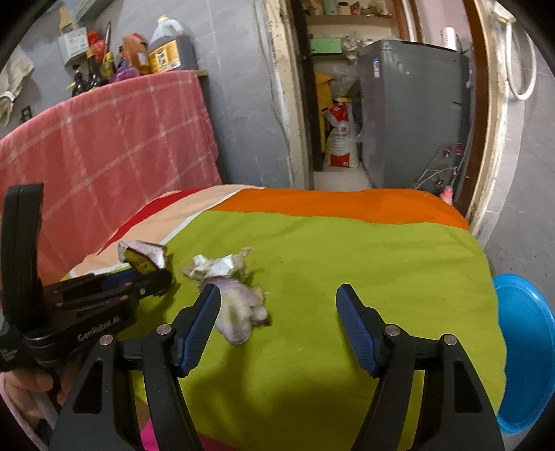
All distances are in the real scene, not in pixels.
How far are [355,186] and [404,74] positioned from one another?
0.760 metres

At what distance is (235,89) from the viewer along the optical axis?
1.690 feet

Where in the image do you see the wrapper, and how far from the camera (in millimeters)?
(142, 257), 173 millimeters

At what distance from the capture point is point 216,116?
1.900ft

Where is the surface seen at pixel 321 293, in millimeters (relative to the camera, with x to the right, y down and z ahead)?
(34, 46, 152)

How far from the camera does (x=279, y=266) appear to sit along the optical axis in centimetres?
18.2

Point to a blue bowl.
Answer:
(523,347)

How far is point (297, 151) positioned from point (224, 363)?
0.609m

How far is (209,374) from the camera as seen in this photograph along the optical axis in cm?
11.5

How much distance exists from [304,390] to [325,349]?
30mm

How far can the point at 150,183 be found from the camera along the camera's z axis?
367mm

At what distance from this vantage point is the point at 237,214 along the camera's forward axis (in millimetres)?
248

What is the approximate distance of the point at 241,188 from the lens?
1.051 feet

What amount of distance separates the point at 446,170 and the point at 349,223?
0.965 meters

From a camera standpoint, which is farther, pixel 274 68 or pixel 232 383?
pixel 274 68

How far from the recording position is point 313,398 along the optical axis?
0.092 m

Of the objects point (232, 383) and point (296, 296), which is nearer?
point (232, 383)

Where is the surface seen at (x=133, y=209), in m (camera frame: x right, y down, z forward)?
(-0.264, -0.041, 0.333)

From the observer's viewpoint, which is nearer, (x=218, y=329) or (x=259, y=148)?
(x=218, y=329)
